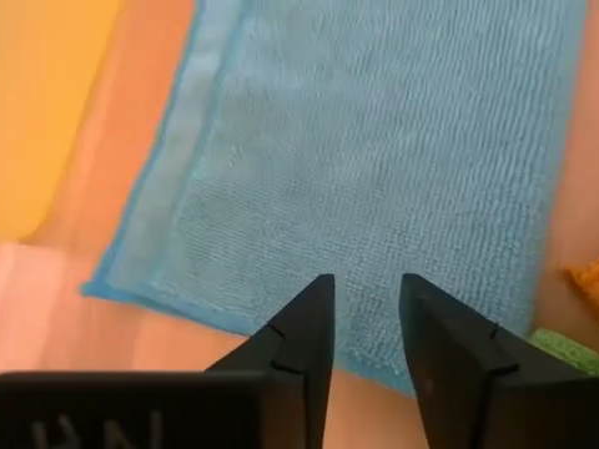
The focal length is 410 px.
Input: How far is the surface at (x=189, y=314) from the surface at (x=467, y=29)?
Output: The distance is about 6.0 inches.
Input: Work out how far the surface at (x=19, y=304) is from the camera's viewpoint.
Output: Roughly 7.8 inches.
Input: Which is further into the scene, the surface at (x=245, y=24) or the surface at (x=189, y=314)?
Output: Farther: the surface at (x=245, y=24)
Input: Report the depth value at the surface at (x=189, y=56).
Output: Close to 7.7 inches.
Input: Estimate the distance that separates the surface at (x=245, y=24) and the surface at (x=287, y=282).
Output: Estimated: 4.8 inches.
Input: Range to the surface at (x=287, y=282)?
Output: That's 5.8 inches.
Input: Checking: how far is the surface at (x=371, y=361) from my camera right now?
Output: Close to 5.2 inches.
